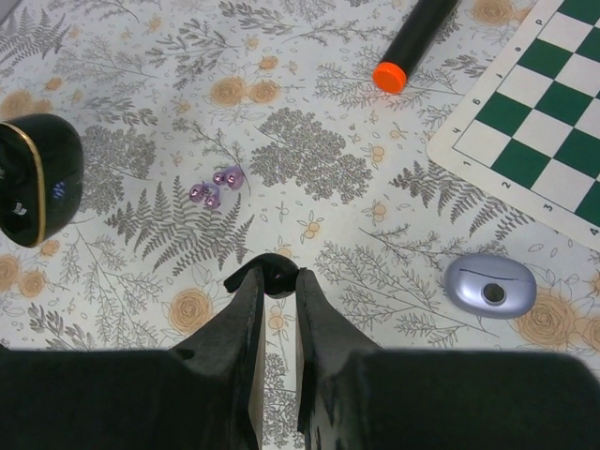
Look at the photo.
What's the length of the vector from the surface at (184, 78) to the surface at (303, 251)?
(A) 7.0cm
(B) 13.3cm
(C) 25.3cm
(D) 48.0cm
(C) 25.3cm
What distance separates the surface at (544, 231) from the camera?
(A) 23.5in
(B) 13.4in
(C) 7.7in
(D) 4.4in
(B) 13.4in
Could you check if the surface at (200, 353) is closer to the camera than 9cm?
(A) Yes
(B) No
(A) Yes
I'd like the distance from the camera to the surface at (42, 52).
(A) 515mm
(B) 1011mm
(A) 515mm
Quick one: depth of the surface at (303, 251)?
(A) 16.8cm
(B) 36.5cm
(B) 36.5cm
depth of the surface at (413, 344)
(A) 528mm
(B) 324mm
(B) 324mm
